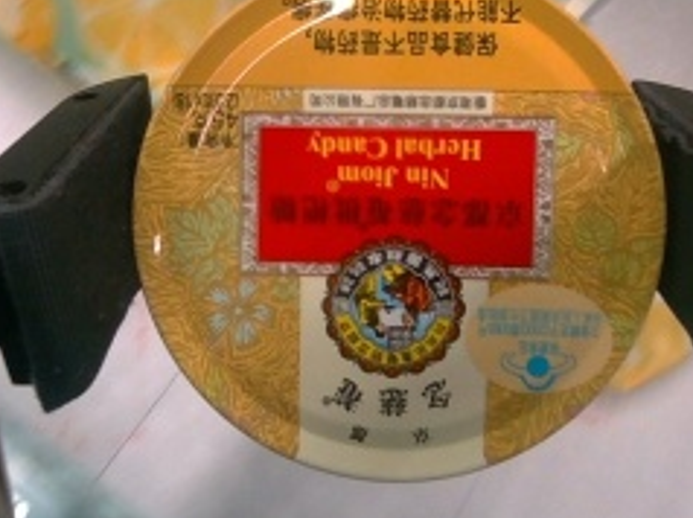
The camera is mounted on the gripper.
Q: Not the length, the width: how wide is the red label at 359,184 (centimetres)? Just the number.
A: 1.3
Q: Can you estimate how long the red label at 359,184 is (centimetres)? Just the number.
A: 3.4
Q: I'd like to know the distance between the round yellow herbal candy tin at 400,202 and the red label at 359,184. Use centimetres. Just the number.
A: 0.5
